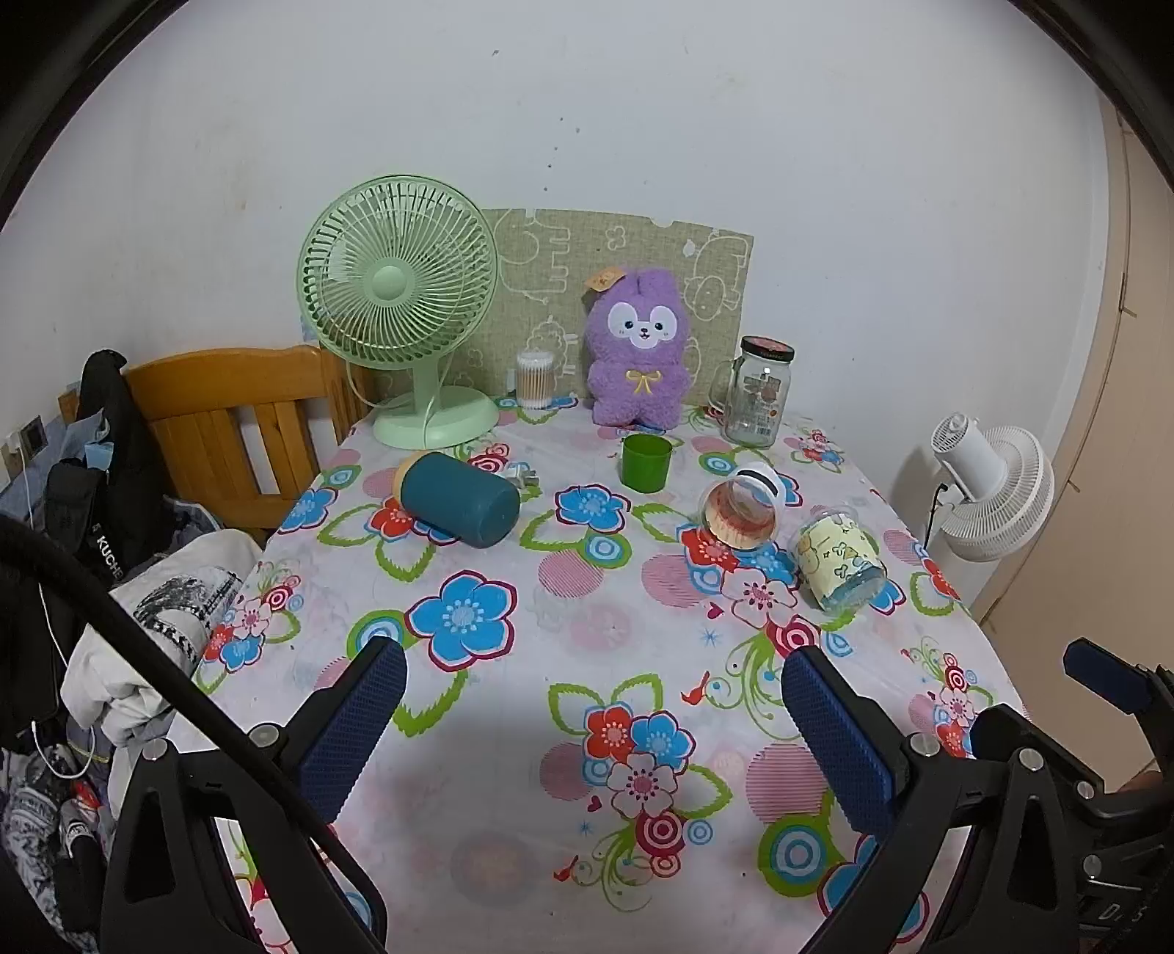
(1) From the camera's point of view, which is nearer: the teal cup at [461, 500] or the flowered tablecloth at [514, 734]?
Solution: the flowered tablecloth
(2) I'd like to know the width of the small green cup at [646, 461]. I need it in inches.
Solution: about 2.0 inches
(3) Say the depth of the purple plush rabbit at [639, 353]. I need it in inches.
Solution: about 21.7 inches
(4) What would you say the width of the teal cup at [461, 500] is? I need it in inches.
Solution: about 2.6 inches
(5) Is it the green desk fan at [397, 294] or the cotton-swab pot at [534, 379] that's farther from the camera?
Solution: the cotton-swab pot
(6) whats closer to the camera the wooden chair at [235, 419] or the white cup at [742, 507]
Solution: the white cup
